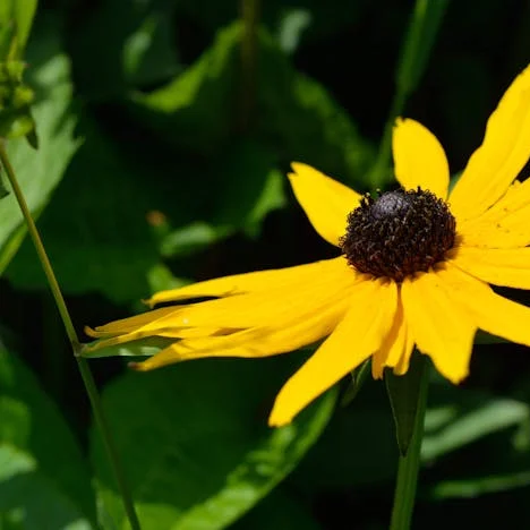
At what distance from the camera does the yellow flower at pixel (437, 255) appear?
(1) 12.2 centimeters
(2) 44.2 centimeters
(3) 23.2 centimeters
(3)

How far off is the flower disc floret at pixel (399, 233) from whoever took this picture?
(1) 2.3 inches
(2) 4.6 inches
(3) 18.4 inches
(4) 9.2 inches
(4)

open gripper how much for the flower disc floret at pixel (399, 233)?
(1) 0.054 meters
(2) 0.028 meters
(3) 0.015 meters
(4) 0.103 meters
(3)

